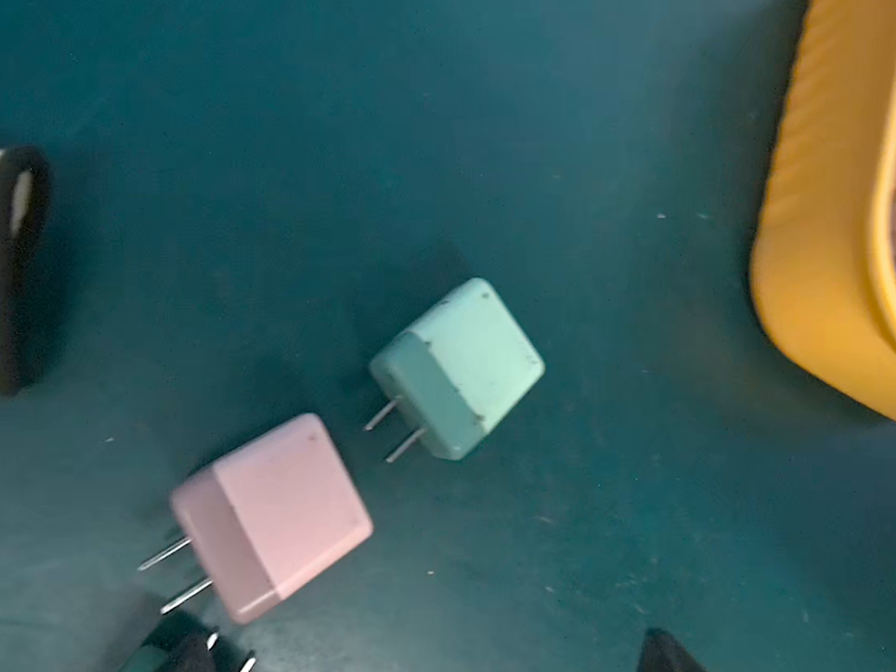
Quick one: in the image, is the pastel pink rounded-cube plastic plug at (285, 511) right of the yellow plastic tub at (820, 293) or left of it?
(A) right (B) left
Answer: B
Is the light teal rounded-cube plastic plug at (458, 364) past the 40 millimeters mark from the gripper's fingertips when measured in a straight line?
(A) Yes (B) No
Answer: A
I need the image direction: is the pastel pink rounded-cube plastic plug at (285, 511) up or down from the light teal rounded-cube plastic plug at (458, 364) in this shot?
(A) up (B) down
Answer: B
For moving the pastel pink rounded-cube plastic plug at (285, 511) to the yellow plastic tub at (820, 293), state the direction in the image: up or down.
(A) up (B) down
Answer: A
